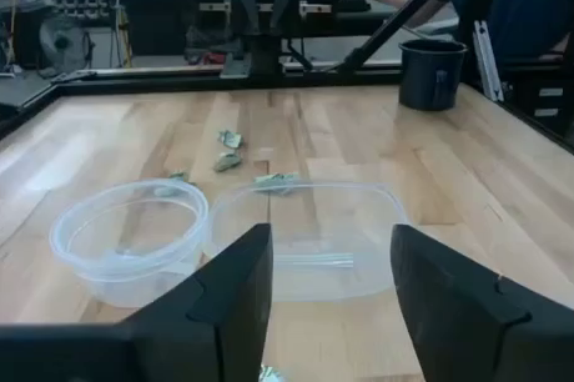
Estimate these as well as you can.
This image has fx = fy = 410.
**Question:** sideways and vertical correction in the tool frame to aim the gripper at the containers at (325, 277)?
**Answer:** right by 1.3 centimeters, down by 15.1 centimeters

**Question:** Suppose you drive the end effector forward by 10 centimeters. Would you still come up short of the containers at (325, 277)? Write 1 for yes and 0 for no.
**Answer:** 1

